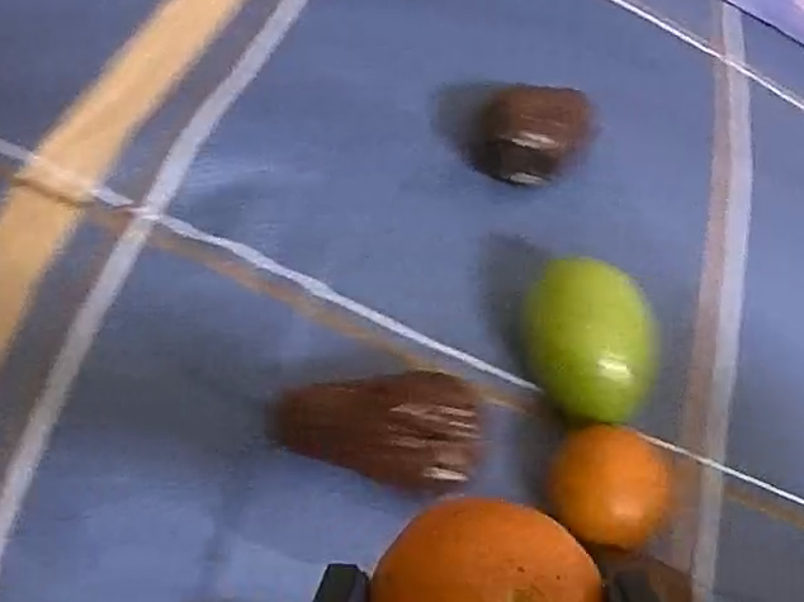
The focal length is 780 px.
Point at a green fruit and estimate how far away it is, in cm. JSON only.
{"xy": [587, 321], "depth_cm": 21.8}
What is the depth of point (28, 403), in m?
0.182
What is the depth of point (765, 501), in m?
0.248
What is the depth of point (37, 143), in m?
0.212
